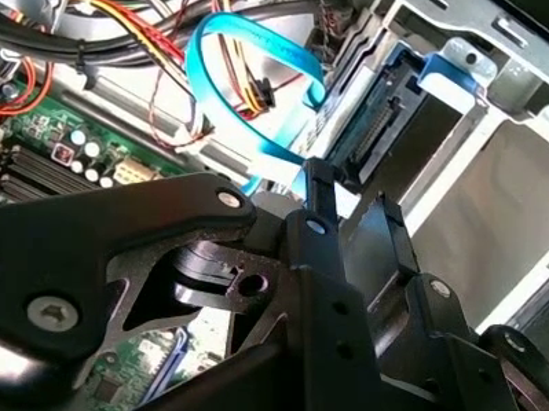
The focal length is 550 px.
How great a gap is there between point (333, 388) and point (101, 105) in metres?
0.29

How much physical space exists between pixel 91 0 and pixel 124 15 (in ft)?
0.06

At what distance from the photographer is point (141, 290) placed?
106 millimetres

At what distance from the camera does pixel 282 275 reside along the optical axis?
0.10 m

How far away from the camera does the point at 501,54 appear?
152 mm

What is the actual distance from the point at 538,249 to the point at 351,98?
85mm

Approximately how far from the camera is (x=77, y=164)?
0.32 meters

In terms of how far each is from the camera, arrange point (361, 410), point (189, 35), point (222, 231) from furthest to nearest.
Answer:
point (189, 35) → point (222, 231) → point (361, 410)

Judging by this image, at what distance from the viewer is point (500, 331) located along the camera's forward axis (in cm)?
11.9

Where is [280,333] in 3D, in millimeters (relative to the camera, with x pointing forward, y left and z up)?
(93, -1, -22)

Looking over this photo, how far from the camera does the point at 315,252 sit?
0.369 feet

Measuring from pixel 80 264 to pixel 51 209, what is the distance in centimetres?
1.3

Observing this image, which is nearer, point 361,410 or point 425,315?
point 361,410

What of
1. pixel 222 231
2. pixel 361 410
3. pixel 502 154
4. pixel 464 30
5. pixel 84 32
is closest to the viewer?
pixel 361 410

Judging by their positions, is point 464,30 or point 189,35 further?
point 189,35

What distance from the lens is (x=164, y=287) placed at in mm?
109

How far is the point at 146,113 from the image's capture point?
32.6 centimetres

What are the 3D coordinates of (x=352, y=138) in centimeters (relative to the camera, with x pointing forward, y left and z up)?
(17.3, -2.5, 2.1)

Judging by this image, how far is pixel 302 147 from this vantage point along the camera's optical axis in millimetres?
223

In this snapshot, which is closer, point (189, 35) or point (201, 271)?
point (201, 271)

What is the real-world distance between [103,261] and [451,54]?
0.11m

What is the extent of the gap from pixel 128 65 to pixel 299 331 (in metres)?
0.22

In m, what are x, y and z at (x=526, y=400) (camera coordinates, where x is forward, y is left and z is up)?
(0.104, -0.051, -0.040)
